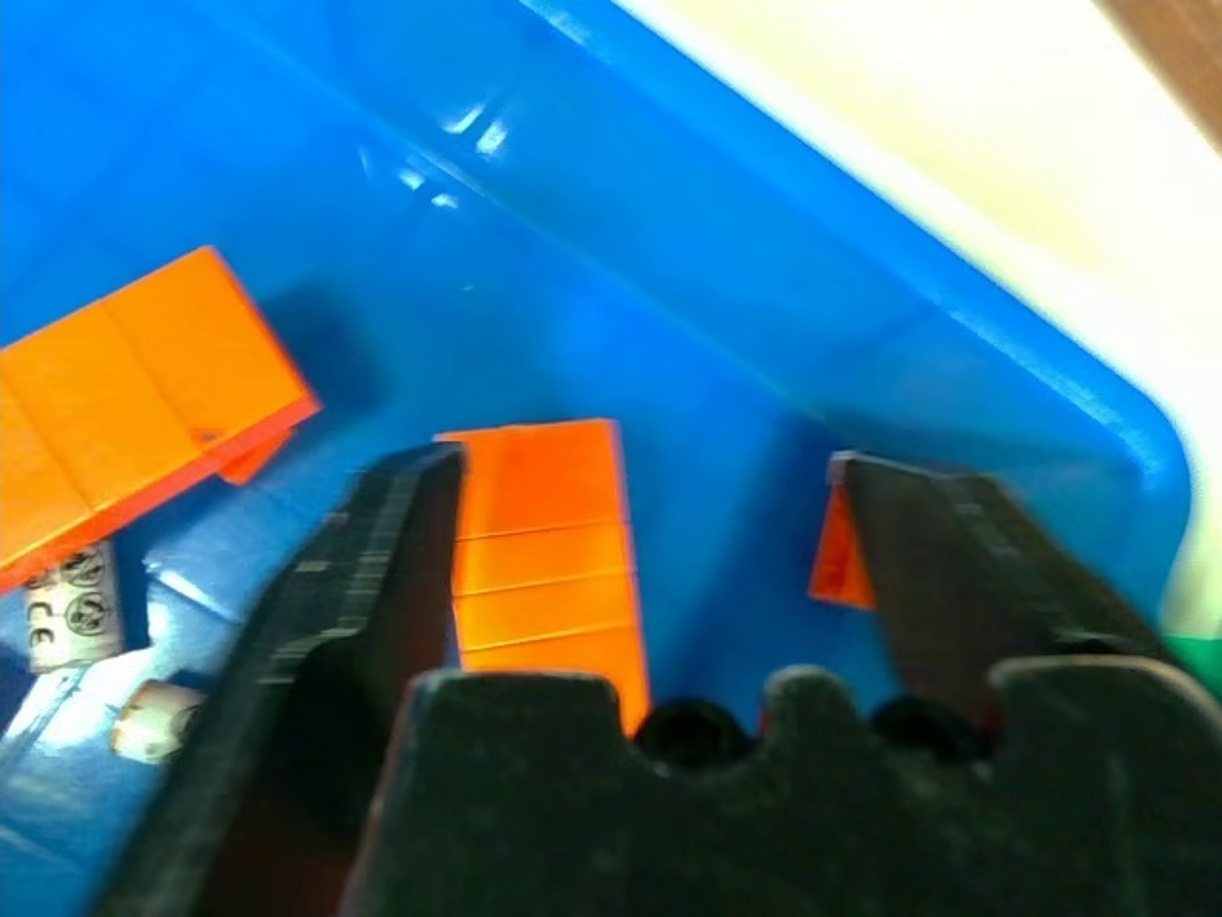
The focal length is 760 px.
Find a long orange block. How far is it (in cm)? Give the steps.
Location: (163, 386)
Opposite edges: (68, 317), (161, 501)
Size in the image = √((161 − 68)² + (501 − 317)²) = 206 px
True size ≈ 3.1 cm
Distance = focal length × true size / size in the image = 760 × 3.1 / 206 = 11.4 cm
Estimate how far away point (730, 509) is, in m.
0.16
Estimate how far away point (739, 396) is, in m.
0.17
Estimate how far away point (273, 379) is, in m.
0.12
